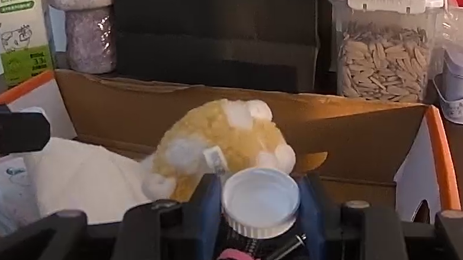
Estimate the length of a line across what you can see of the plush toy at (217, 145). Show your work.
Physical span: about 6.8 cm
Edge pixels: (148, 164), (278, 129)
Span in the image = sqrt((278 - 148)^2 + (164 - 129)^2) = 135 px
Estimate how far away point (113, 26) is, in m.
0.568
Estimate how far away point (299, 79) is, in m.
0.481
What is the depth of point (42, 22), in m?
0.532
